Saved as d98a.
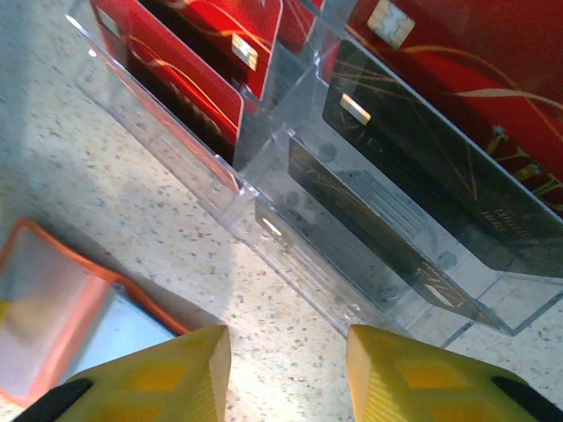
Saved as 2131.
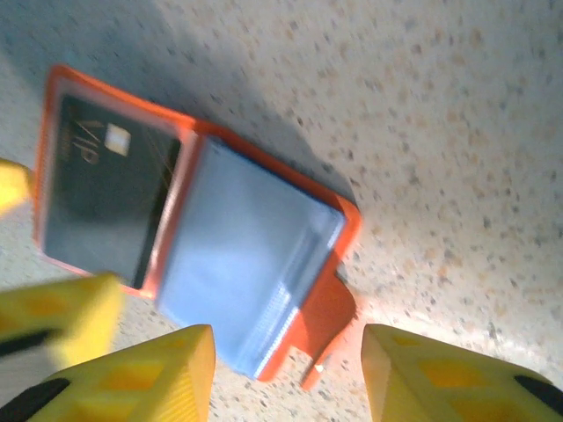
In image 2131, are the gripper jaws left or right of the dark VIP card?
Right

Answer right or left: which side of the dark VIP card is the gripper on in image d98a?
Left

